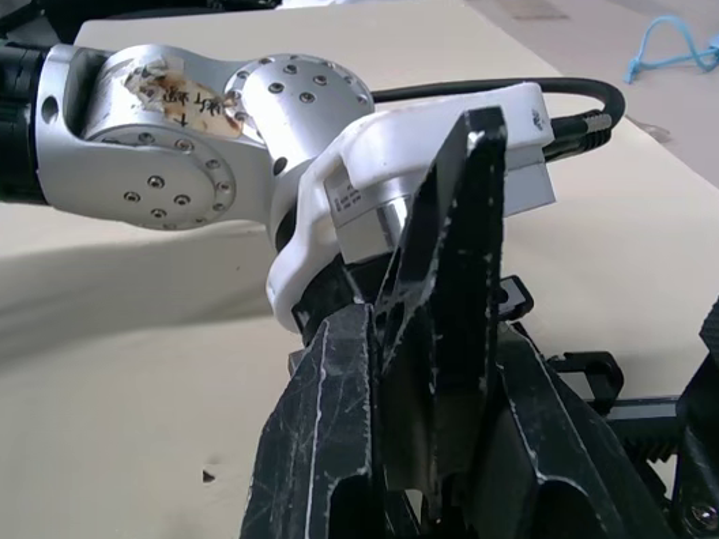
Which one is less deep in the scene, pixel (315, 112) or pixel (418, 538)?
Pixel (418, 538).
What is the depth separation between pixel (445, 423) and pixel (294, 161), the farther of the two? (Unit: meters)
Approx. 0.105 m.
Is the camera closer to pixel (685, 144) than to pixel (200, 67)?
No.
Say the depth of pixel (335, 263). (Unit: meters)
Approx. 0.153 m.
